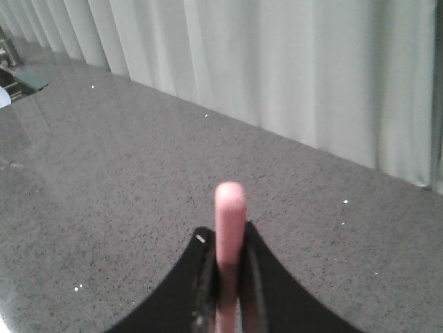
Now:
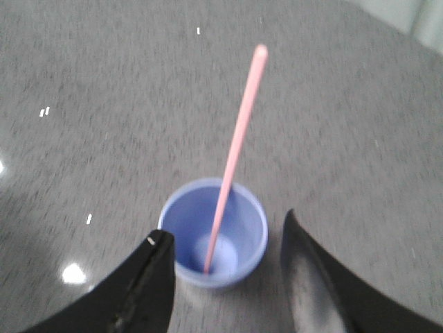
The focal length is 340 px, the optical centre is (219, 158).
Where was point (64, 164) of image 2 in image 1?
out of view
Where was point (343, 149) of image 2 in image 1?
[348, 284]
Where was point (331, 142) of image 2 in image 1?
[335, 279]
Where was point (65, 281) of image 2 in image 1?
out of view
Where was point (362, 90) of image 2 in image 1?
[350, 225]
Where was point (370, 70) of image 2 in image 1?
[352, 206]
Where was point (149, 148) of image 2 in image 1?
hidden
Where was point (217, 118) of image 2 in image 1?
hidden
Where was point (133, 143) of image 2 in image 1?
hidden
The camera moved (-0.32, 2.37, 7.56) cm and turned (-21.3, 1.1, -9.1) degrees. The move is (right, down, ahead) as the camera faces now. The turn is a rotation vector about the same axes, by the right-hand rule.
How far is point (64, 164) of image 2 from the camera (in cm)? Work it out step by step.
In image 1: out of view, so can't triangulate
Depth by eye ≈ 38.2 cm
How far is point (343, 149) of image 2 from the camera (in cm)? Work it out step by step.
In image 1: (348, 284)
Lens distortion: small
With the camera's turn undone = (348, 284) rotated by (21.3, -1.1, 9.1) degrees = (321, 169)
Parallax in x = 321 - 343 = -22 px
Pixels from centre = 321 - 219 = 102 px
Depth = (focal length * move right - pixels from centre * move ahead) / parallax = (340 * (-0.32) - 102 * 7.56) / (-22) = (-108.8 - 771.12) / (-22) = -879.92 / (-22) = 40.0 cm
